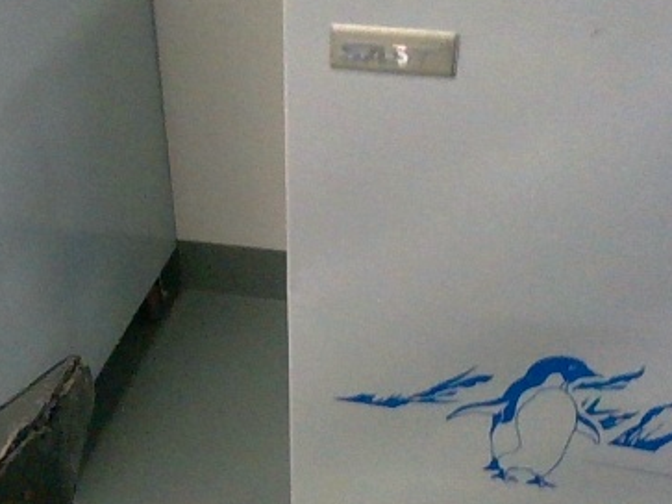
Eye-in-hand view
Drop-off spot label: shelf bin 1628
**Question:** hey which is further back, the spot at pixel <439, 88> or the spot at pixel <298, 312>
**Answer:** spot at pixel <298, 312>

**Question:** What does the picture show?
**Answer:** A pale upright panel with a small rectangular badge and a blue penguin design stands beside a gap, with a grey panel on the left and a dark, worn object in the lower left corner.

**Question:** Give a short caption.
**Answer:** Blue penguin on a pale panel

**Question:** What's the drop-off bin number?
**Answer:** 1628

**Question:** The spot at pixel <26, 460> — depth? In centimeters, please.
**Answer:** 8.0

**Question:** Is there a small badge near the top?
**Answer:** Yes, a metallic-looking one.

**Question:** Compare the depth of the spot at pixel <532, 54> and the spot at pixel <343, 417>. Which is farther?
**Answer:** spot at pixel <343, 417>

